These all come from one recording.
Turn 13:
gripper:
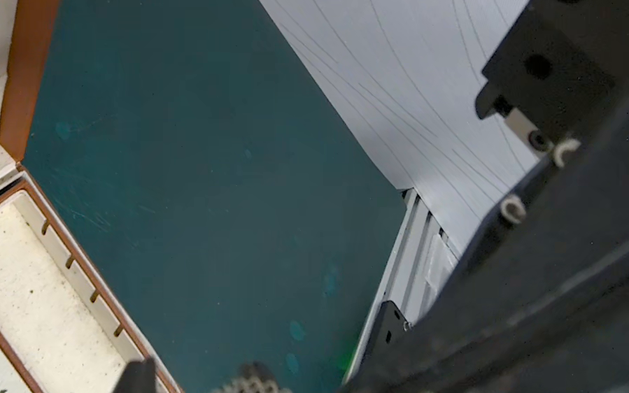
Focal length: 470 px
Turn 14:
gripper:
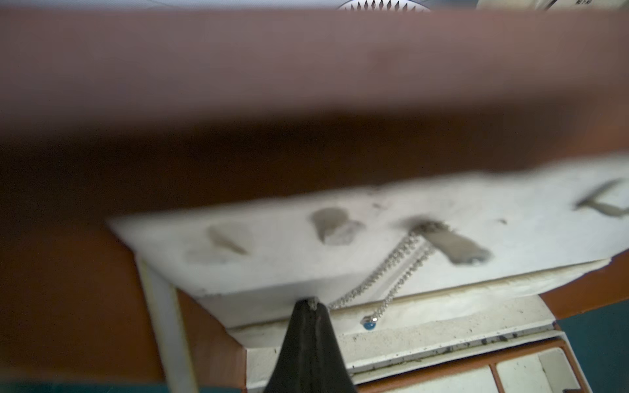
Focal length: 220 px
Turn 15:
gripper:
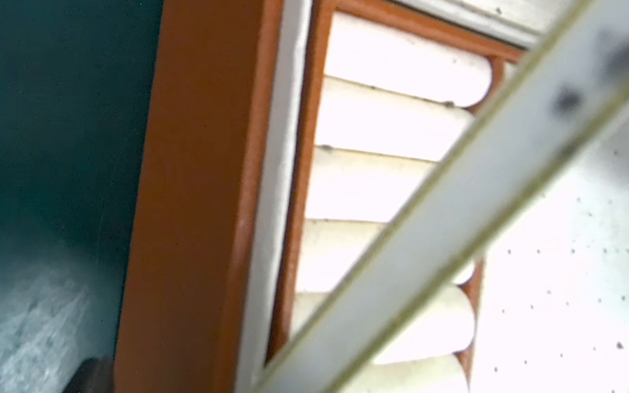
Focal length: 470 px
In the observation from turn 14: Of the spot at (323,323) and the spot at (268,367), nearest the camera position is the spot at (323,323).
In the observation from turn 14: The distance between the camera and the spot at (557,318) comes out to 156 mm.
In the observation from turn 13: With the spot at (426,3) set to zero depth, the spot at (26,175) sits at -360 mm.
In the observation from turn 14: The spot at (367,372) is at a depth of 137 mm.
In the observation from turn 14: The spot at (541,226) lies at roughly 76 mm from the camera.
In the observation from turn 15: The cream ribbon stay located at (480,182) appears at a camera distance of 60 mm.
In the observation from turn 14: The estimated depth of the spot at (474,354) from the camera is 147 mm.
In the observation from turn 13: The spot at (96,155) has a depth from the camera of 359 mm.
